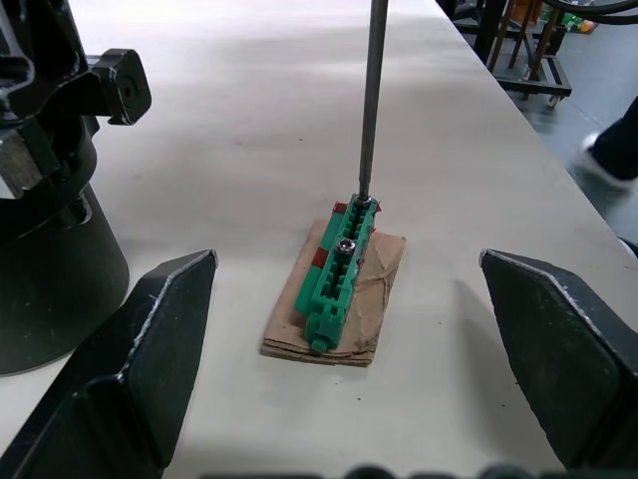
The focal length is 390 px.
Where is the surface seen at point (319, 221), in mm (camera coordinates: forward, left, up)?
(132, -1, 5)

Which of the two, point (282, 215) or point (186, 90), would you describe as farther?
point (186, 90)

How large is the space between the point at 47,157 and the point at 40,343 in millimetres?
50

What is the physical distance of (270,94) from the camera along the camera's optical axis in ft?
0.696

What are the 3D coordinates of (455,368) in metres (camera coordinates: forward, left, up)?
(0.095, -0.033, -0.032)

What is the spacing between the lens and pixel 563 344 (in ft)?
0.223

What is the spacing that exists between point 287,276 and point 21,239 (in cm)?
6.5

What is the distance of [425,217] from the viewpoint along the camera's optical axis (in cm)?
13.6

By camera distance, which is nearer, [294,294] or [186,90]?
[294,294]

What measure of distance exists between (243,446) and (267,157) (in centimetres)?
11.3

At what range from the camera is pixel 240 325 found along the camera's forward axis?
104 mm

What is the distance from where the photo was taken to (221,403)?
0.089m

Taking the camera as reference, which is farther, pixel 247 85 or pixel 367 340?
pixel 247 85

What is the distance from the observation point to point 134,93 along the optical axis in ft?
0.261

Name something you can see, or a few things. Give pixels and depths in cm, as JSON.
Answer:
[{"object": "small green-and-tan rectangle", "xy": [339, 271], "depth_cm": 10.5}]

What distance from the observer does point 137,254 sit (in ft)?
0.402

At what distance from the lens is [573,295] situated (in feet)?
0.227
